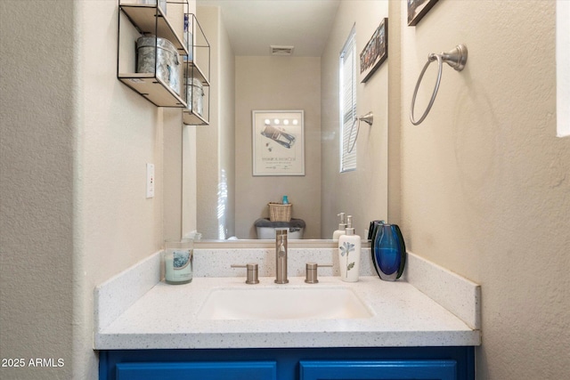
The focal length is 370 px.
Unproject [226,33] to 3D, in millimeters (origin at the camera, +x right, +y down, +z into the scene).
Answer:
(-225, -604, 1436)

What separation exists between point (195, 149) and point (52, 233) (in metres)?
0.68

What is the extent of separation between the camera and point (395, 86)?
54.3 inches

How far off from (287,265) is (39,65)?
2.97ft

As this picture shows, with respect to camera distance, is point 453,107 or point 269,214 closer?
point 453,107

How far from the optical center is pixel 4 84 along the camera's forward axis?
0.77 m

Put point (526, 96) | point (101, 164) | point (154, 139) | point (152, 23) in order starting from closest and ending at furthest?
point (526, 96) < point (101, 164) < point (152, 23) < point (154, 139)

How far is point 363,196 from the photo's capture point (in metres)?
1.44

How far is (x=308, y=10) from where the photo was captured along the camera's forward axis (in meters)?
1.44

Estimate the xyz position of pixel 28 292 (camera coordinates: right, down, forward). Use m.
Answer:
(-0.53, 0.21, 0.77)

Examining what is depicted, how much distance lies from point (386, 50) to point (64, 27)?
104cm

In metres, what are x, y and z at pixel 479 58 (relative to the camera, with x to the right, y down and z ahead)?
(0.45, -0.30, 0.86)

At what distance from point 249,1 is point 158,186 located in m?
0.78

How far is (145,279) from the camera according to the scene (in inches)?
45.6

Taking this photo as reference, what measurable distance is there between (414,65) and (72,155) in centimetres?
105

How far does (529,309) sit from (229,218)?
3.23 feet

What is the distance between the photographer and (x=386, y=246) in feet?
4.19

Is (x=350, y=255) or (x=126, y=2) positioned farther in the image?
(x=350, y=255)

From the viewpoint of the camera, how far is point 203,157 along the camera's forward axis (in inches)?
54.6

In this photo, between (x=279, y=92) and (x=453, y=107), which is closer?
(x=453, y=107)

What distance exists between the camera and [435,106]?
1.08 m

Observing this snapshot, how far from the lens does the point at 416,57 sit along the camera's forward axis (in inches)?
48.4

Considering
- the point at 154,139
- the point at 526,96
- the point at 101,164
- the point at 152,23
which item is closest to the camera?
the point at 526,96
